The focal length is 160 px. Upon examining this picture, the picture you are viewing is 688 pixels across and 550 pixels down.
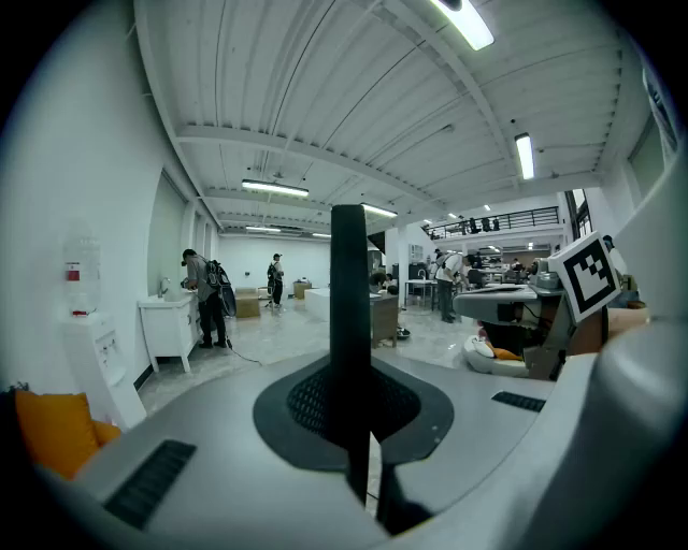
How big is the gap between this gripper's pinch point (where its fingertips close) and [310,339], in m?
2.735

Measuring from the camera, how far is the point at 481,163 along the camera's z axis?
2025 mm

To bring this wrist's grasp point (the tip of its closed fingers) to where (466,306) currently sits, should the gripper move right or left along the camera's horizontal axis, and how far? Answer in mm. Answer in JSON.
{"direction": "right", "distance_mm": 138}

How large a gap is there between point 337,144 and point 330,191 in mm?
1567

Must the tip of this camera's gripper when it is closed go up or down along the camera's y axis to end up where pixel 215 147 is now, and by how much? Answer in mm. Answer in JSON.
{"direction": "up", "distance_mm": 1852}

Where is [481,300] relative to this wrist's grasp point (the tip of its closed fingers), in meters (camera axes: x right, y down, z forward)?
(0.147, -0.017, 0.041)

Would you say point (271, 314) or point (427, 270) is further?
point (427, 270)

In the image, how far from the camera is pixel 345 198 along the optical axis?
12.926 feet

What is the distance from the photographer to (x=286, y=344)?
2.319 m

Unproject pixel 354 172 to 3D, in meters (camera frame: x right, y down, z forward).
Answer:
(0.151, -1.581, 2.422)

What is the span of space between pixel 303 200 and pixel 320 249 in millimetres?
2779

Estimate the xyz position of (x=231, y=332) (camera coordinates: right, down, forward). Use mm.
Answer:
(-2120, 1196, 2561)

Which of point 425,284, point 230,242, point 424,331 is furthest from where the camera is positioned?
point 230,242

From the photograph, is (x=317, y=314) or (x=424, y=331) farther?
(x=317, y=314)

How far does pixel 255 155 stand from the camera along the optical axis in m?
2.081

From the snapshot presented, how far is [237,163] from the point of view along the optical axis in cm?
217.6

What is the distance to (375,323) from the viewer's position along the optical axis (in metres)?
1.984

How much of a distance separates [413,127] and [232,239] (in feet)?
19.691

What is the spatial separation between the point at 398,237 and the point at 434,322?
3.167 m

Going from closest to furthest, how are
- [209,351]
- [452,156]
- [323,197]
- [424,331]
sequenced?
[209,351]
[452,156]
[424,331]
[323,197]

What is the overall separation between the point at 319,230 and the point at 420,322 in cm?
445.0

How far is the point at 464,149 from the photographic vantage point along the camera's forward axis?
182.4cm

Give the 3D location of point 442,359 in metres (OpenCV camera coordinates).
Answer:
(1.244, 1.161, 1.732)

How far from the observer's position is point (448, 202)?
3744mm

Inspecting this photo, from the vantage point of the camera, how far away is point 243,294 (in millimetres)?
3768

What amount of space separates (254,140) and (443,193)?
3.932 metres

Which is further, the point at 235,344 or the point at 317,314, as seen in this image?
the point at 317,314
